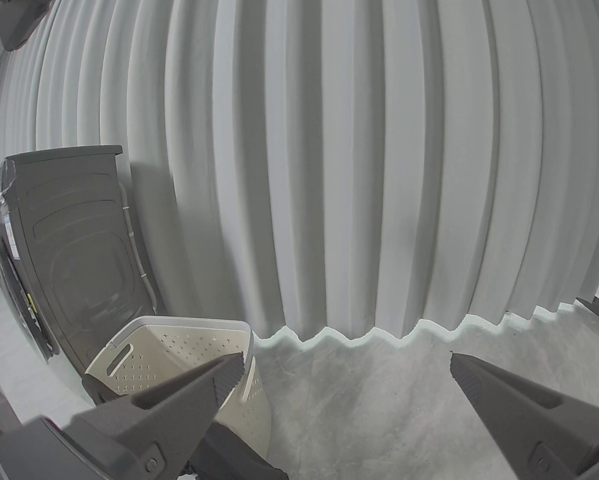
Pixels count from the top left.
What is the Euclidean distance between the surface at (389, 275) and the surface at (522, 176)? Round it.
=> 63 centimetres.
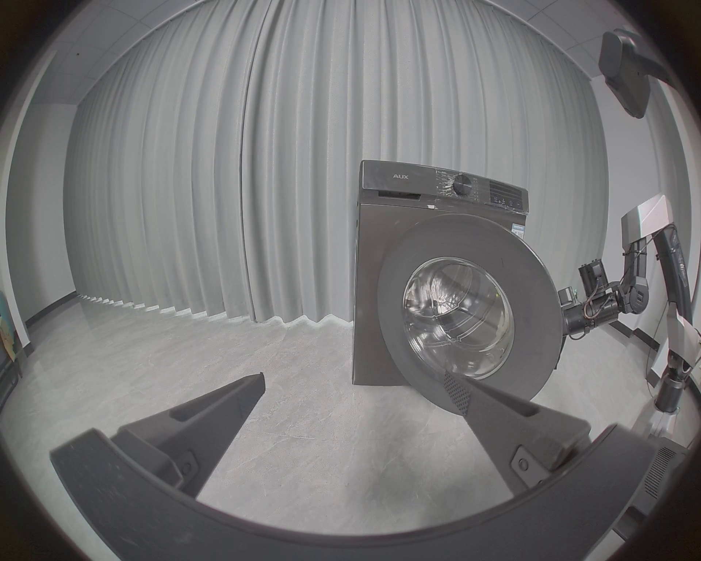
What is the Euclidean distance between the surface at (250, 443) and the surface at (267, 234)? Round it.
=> 102 centimetres.
